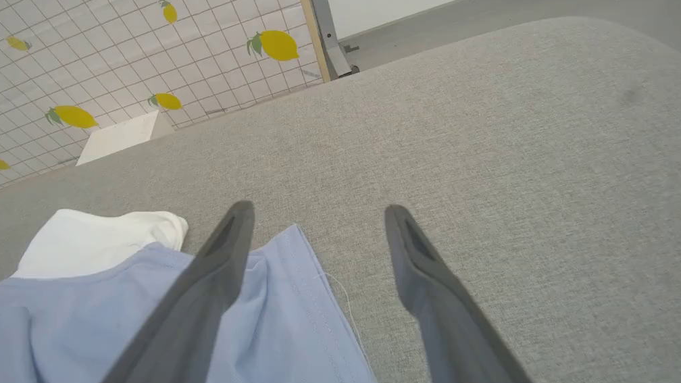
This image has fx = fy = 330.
the spot at (236, 335) depth	20 centimeters
depth at the spot at (442, 123)	29 centimeters
the spot at (552, 182) z-depth	23 centimeters
distant one of the spot at (544, 203), the spot at (115, 90)	the spot at (115, 90)
